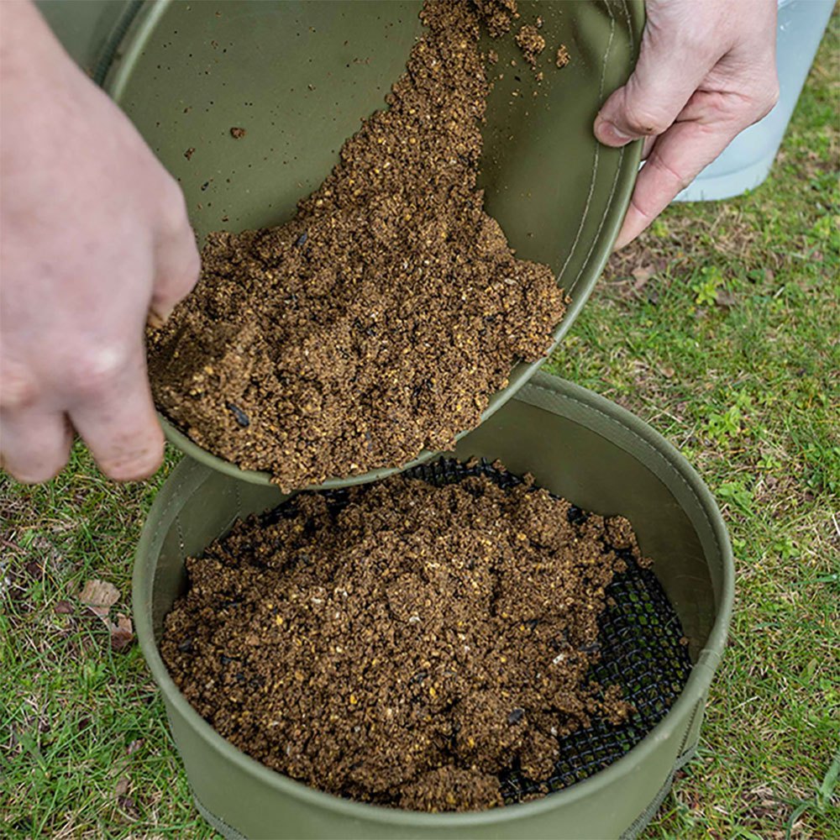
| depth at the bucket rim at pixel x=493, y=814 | 27.1 inches |
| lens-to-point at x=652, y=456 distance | 33.8 inches |
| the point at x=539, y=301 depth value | 30.2 inches |
